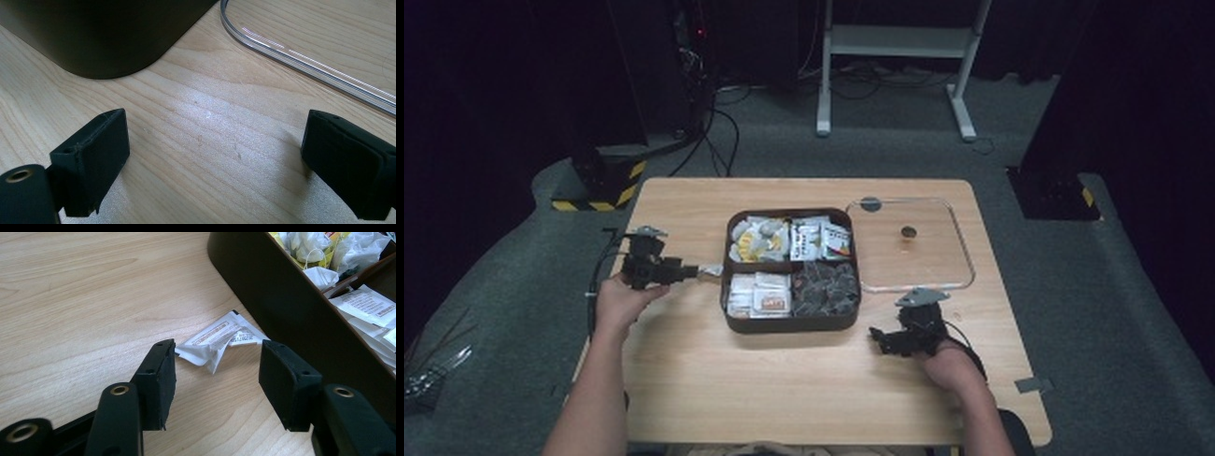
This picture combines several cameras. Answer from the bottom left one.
Q1. Is it the white packet at (219,340) or the slips at (369,305) that's closer to the camera?
A1. The white packet.

Q2. Depth reading at the dark tray at (275,297), in centimeters? Round it.
A2. 15 centimeters.

Q3. Find the distance between the spot at (57,272) and the camera. Use centimeters. Round it.
A3. 16 centimeters.

Q4. Give the depth of the spot at (263,312) relative to the camera. Use centimeters. Round it.
A4. 16 centimeters.

